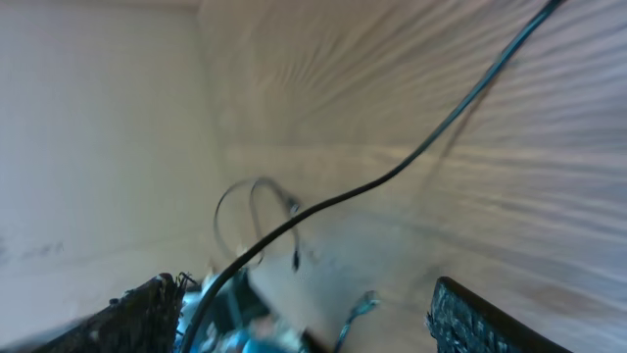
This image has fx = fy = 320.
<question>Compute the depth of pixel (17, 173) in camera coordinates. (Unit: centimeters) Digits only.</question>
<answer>70.7</answer>
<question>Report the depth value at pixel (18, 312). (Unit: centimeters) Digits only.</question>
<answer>73.0</answer>
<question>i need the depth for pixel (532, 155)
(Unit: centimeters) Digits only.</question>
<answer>19.3</answer>
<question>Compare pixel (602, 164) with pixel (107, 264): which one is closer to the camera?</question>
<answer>pixel (602, 164)</answer>
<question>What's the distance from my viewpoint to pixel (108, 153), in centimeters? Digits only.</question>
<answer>78.3</answer>
